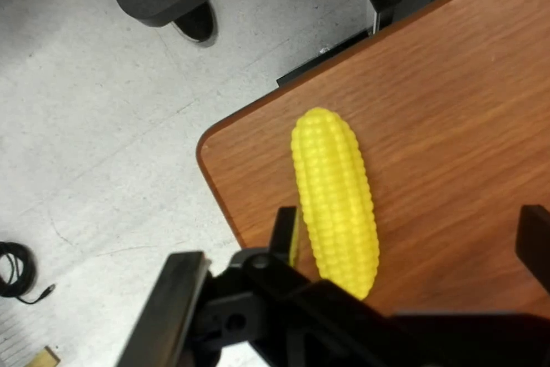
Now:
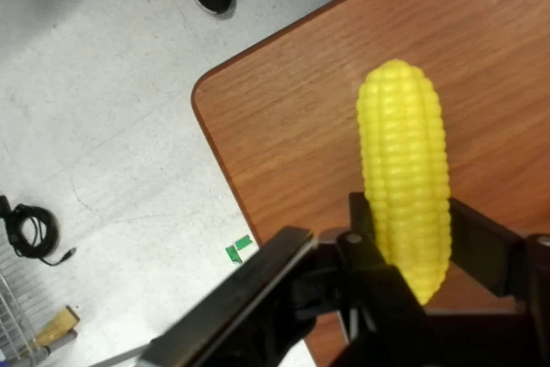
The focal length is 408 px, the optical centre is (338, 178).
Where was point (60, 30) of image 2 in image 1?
[36, 61]
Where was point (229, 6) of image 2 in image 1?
[211, 34]
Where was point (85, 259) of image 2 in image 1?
[65, 296]
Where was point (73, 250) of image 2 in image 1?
[51, 287]
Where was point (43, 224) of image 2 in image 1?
[19, 261]
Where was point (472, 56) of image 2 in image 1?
[474, 111]
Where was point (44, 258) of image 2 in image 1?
[20, 296]
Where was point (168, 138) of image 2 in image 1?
[150, 167]
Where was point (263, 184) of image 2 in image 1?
hidden
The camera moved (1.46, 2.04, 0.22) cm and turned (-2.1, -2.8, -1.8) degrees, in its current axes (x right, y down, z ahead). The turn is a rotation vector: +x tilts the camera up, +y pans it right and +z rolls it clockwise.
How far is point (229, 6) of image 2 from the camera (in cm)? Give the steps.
Same point in image 1: (211, 34)
Lens distortion: small
With the camera's turn undone = (211, 34) rotated by (2.1, 2.8, 1.8) degrees = (236, 15)
Shift in y = 15 - 6 = 9 px, too small to triangulate
Depth ≈ 90.9 cm
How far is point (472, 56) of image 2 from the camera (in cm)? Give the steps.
Same point in image 1: (474, 111)
Lens distortion: small
With the camera's turn undone = (474, 111) rotated by (2.1, 2.8, 1.8) degrees = (500, 99)
Shift in y = 99 - 56 = 43 px
Pixels from centre = 99 - 178 = -79 px
Depth = (focal length * move down - pixels from centre * move ahead) / shift = (408 * 2.04 - (-79) * 0.22) / 43 = (832.32 - (-17.38)) / 43 = 849.7 / 43 = 19.8 cm
